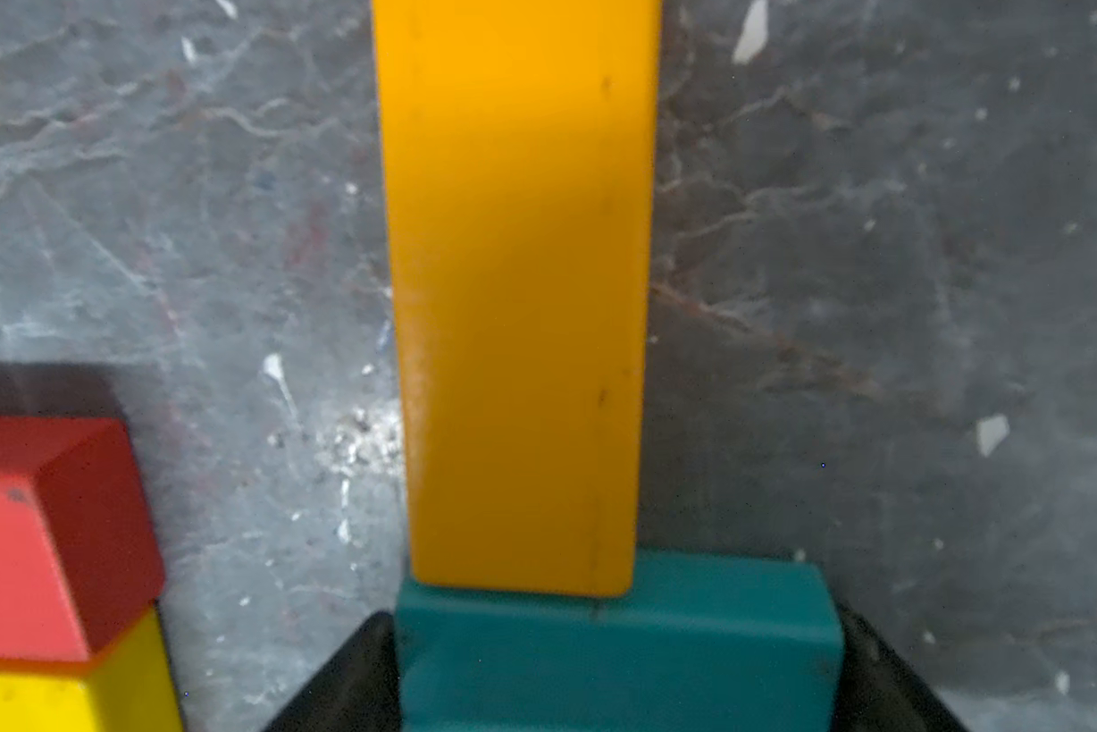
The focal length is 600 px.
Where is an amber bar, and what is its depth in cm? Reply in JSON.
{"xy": [512, 178], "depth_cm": 6.5}
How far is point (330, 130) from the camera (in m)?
0.08
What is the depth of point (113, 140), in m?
0.08
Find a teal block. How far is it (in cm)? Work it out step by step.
Position in the image: (615, 669)
Edges: (397, 647), (837, 685)
Span in the image = √((837 − 397)² + (685 − 647)²) = 442 px
True span ≈ 5.9 cm
Distance = focal length × true span / span in the image = 600 × 5.9 / 442 = 8.0 cm
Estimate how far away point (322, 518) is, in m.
0.10
